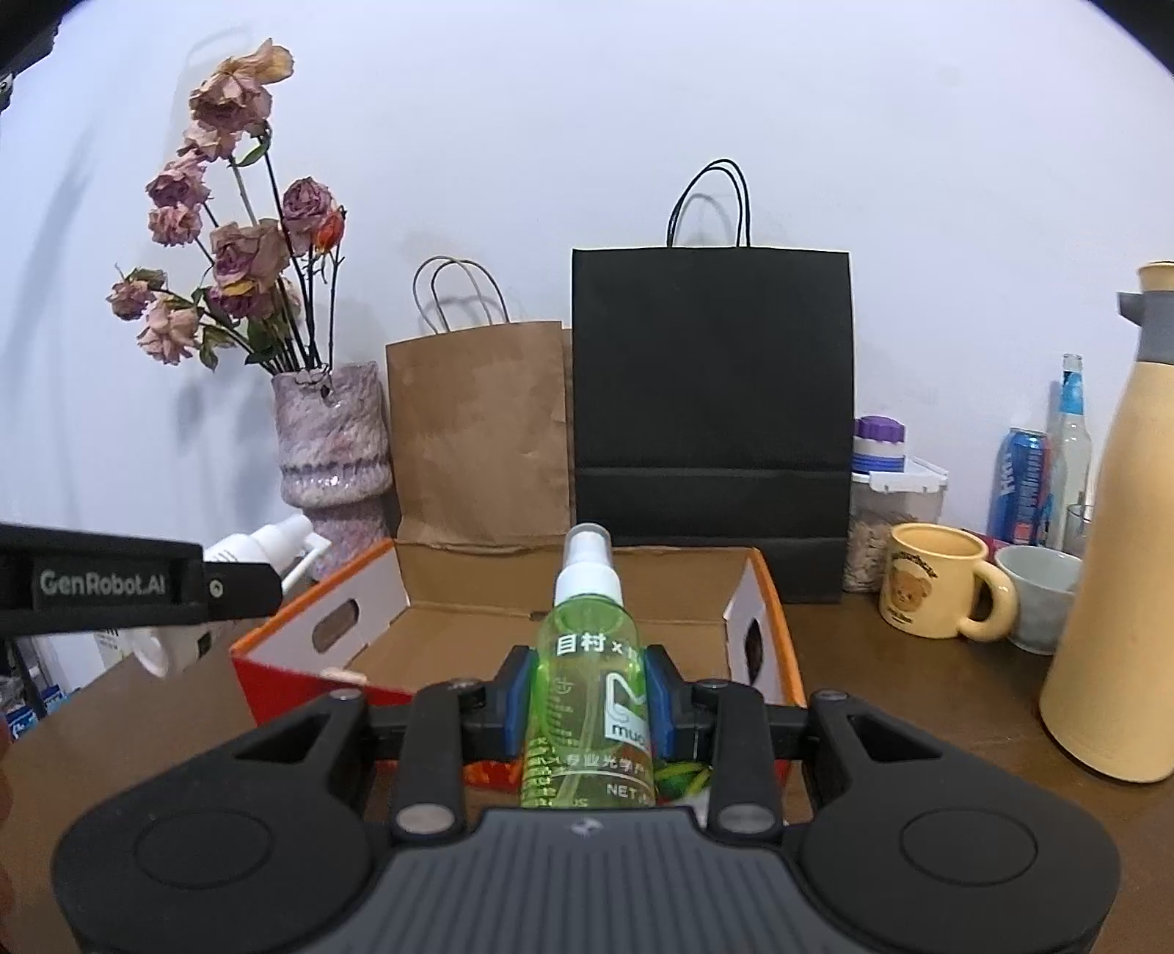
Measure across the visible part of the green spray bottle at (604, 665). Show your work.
Real size ≈ 2.6 cm
Endpoints: (537, 665), (643, 665)
Apparent size = 643 - 537 = 106 px
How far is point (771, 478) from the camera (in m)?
0.470
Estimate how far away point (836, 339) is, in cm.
42.5
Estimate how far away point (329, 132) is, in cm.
51.9
